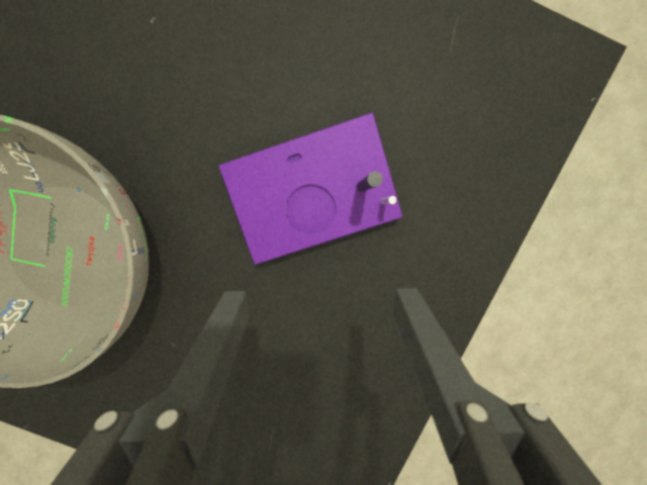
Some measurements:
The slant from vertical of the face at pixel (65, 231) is 90 deg.
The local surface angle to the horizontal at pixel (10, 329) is 44 deg.
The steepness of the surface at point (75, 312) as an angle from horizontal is 28 deg.
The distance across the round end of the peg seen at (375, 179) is 0.9 cm.
